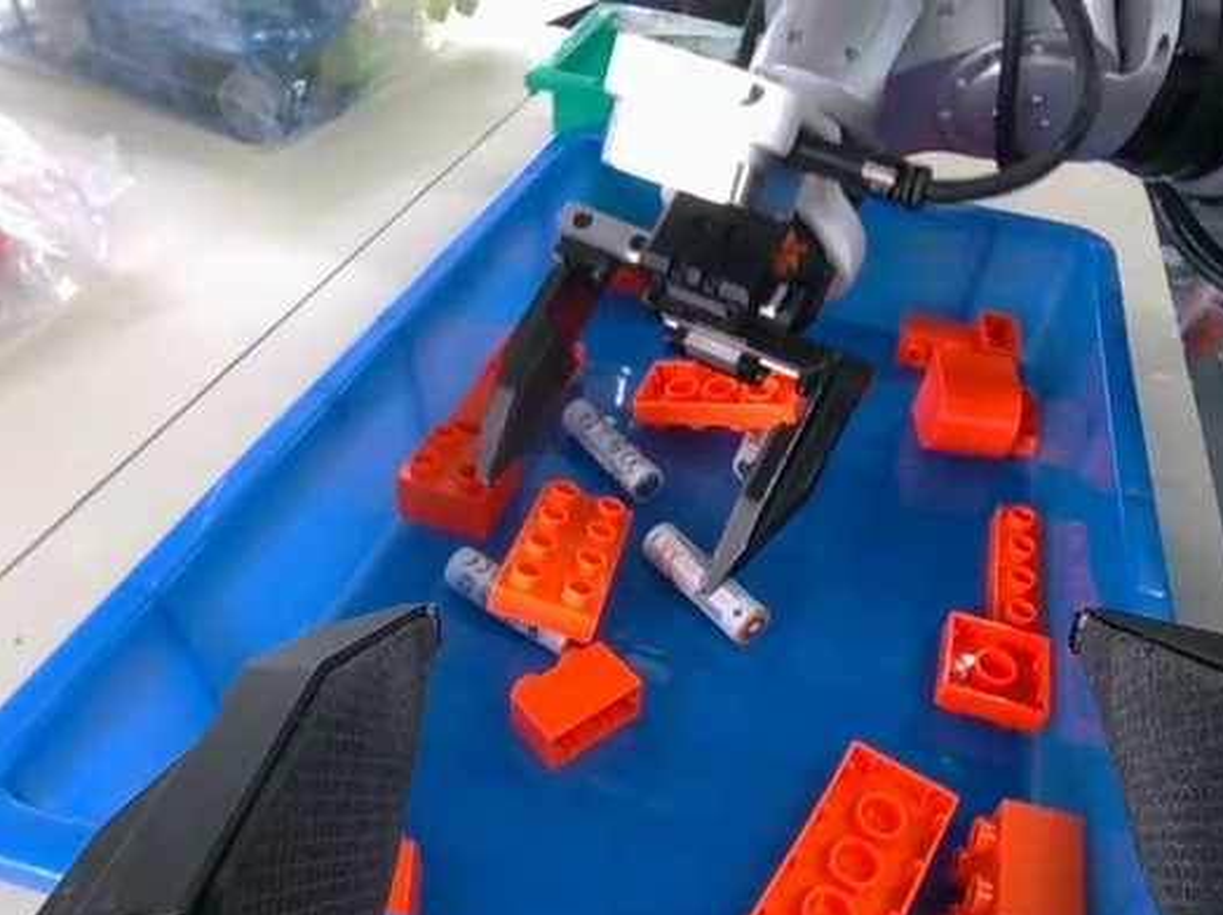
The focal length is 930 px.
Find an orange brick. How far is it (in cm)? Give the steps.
Location: (557, 575)
Edge pixels: (516, 542), (614, 575)
Size in pixels = √((614 − 516)² + (575 − 542)²) = 103 px
Real size ≈ 3.0 cm
Distance from the camera = focal length × real size / size in pixels = 930 × 3.0 / 103 = 27.1 cm
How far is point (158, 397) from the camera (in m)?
0.35
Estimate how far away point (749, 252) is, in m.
0.26
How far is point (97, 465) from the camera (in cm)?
32.6
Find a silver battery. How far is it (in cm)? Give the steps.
Location: (670, 552)
Edge pixels: (650, 531), (758, 632)
Size in pixels = √((758 − 650)² + (632 − 531)²) = 148 px
Real size ≈ 4.7 cm
Distance from the camera = focal length × real size / size in pixels = 930 × 4.7 / 148 = 29.5 cm
